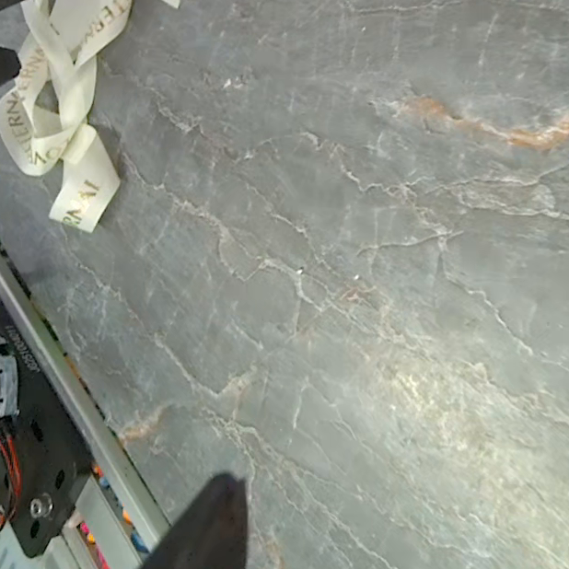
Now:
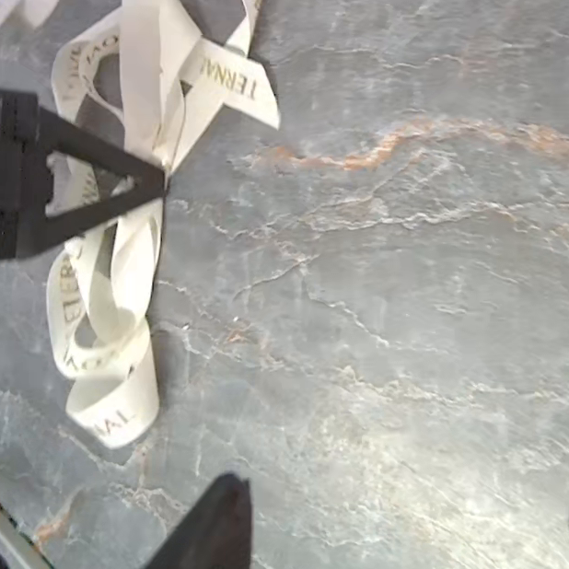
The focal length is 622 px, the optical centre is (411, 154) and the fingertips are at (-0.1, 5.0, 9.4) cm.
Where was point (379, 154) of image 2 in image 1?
[554, 135]
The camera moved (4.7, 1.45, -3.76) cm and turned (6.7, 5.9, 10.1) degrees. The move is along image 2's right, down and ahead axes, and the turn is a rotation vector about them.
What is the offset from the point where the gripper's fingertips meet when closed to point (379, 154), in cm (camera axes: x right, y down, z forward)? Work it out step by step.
Match in image 1: (554, 135)
Lens distortion: small
Corrected for the turn = (554, 135) rotated by (-6.7, -5.9, -10.1) degrees = (489, 188)
Disparity in x = 489 − 379 = 110 px
Pixels from centre = 489 − 411 = 78 px
Depth = (focal length × move right − pixels from centre × move ahead) ÷ disparity = (622 × 4.7 − 78 × (-3.76)) ÷ 110 = (2923.4 − (-293.28)) ÷ 110 = 3216.68 ÷ 110 = 29.2 cm
Right of the camera = (x − centre x) × depth ÷ focal length = (379 − 411) × 29.2 ÷ 622 = -1.5 cm
Down from the camera = (y − centre y) × depth ÷ focal length = (154 − 154) × 29.2 ÷ 622 = 0.0 cm
Offset = (right, down, depth) − fingertips = (-1.5, 0.0, 29.2) − (-0.1, 5.0, 9.4) = (-1.4, -5.0, 19.8) cm
Would closing now pinch that exact spot? no
